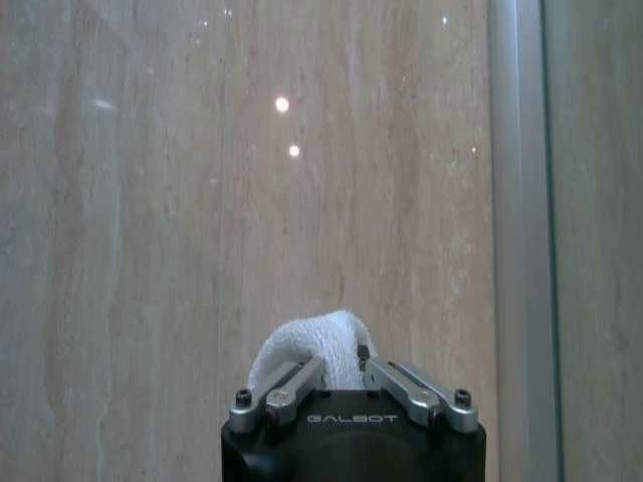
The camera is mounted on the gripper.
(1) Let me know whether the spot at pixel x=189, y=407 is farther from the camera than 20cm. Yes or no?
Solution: Yes.
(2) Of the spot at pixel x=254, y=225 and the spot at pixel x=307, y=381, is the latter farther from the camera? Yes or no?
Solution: No.
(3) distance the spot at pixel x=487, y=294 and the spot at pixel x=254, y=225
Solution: 19.9cm.
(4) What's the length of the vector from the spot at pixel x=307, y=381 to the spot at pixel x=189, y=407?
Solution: 16.2cm.
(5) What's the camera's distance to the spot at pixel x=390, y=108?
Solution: 28.1cm.
